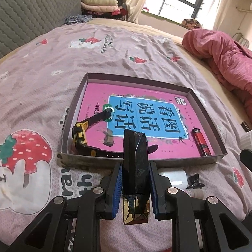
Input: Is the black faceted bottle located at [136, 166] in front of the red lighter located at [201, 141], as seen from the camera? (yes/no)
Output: Yes.
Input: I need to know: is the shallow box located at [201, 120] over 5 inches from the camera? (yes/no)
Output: Yes.
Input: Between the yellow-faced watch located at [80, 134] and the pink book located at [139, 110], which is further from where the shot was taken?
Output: pink book
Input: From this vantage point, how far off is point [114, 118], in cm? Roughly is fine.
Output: 25
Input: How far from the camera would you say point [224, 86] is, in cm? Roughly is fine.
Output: 59
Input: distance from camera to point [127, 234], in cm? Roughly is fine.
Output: 13
